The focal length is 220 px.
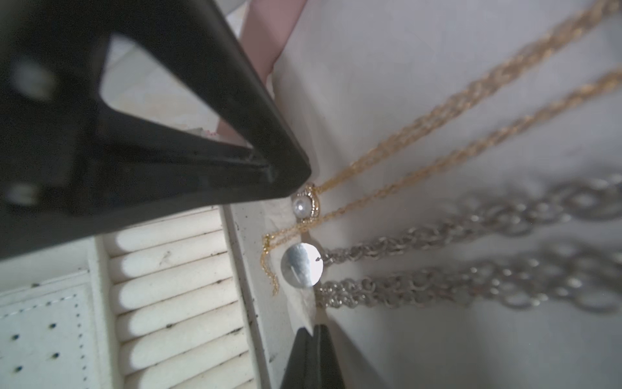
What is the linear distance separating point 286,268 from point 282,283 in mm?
18

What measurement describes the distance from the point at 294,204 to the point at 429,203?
54 millimetres

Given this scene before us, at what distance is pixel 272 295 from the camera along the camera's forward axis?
0.384 ft

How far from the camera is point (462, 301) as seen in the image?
61 mm

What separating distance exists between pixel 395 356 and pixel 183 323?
0.107 metres

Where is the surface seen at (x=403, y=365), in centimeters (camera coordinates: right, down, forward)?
(3.3, 5.1, 7.4)

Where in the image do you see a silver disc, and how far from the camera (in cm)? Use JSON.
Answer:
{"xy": [301, 266], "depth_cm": 9.4}

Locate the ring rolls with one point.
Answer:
(175, 286)

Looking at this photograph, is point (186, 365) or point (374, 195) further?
point (186, 365)

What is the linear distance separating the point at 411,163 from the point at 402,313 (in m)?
0.046

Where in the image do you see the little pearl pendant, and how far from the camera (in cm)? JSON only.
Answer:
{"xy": [306, 205], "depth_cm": 9.7}

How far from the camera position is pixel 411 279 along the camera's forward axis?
0.226ft

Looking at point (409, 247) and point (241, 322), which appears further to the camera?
point (241, 322)

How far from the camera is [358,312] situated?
86 millimetres

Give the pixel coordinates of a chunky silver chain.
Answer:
(471, 216)

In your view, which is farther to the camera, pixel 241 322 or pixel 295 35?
pixel 241 322

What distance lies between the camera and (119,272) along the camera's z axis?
115mm

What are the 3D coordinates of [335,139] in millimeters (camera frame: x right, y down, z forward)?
(11, -25, 88)

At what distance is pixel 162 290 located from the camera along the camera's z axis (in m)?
0.117

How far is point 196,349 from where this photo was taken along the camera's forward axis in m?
0.117

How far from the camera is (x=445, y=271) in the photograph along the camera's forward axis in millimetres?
63
